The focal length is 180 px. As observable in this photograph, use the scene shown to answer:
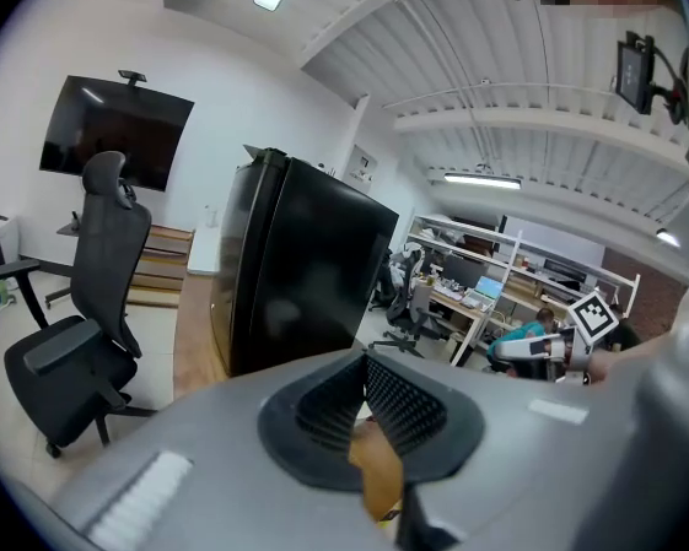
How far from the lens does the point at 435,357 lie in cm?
205.0

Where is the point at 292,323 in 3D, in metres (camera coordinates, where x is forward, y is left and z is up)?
(0.404, 0.115, -0.107)

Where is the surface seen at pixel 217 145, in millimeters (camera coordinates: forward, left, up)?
(1308, 1196, 1177)

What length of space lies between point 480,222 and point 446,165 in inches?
96.84

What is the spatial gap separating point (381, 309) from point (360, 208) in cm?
274.7

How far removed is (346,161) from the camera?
194.9cm

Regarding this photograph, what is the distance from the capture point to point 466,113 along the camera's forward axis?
136.6 centimetres

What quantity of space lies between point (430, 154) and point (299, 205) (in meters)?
3.51

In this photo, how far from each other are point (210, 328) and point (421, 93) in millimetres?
2708

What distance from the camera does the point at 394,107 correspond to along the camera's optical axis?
1839 millimetres

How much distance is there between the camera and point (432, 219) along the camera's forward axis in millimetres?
3253

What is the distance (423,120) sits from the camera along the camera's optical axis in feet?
5.83

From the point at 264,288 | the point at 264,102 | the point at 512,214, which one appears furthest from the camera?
the point at 512,214

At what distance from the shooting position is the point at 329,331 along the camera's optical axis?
501mm

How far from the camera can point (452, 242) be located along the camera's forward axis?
4092mm

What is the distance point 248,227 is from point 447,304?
2167 mm

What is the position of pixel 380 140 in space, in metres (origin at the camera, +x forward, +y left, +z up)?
(2.087, -0.460, 1.805)

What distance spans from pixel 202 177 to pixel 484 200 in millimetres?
4410

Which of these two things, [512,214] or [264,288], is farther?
[512,214]

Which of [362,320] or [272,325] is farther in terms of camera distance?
[362,320]

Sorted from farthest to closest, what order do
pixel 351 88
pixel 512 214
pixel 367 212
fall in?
pixel 512 214
pixel 351 88
pixel 367 212

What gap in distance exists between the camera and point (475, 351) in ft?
7.94

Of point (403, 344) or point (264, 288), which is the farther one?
point (403, 344)
